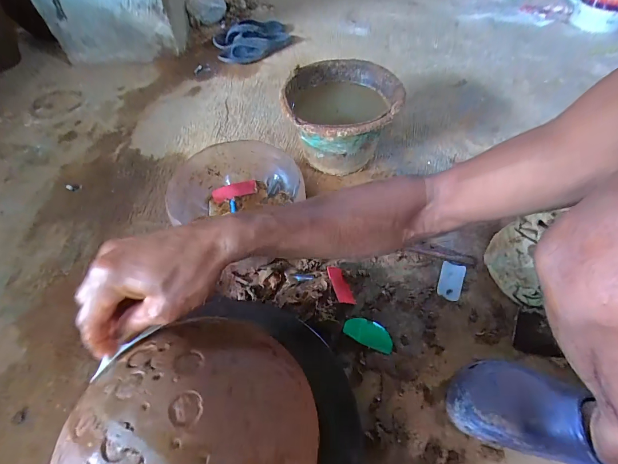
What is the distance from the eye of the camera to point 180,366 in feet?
0.82

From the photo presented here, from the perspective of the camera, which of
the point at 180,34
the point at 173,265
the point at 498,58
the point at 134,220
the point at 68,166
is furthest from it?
the point at 180,34

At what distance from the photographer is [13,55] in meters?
1.06

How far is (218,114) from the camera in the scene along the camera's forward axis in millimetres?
907

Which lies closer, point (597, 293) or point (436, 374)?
point (597, 293)

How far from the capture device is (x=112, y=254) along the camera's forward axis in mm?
242

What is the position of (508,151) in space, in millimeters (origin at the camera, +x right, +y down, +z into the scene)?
(174, -70, 279)

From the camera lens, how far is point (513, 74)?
919mm

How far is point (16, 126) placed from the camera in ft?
2.87

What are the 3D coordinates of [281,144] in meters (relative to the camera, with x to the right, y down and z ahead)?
(-0.069, -0.223, 0.821)

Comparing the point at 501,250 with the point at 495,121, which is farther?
the point at 495,121

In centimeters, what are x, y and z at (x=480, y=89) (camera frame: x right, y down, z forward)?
(49.1, -40.6, 91.9)

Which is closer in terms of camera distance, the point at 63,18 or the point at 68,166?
the point at 68,166

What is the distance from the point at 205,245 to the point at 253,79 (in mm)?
913

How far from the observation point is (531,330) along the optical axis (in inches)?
20.48

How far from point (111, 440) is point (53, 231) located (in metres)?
0.61

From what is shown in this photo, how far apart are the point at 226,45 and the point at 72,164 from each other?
67.7 centimetres

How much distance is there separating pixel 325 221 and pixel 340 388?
0.971 ft

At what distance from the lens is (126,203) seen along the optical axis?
71.6 cm

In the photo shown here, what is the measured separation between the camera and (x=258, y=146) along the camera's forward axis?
25.37 inches

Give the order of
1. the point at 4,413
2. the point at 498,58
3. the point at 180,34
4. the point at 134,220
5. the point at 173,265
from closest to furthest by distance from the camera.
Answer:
1. the point at 173,265
2. the point at 4,413
3. the point at 134,220
4. the point at 498,58
5. the point at 180,34

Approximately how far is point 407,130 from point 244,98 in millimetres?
485

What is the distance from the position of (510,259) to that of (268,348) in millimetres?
474
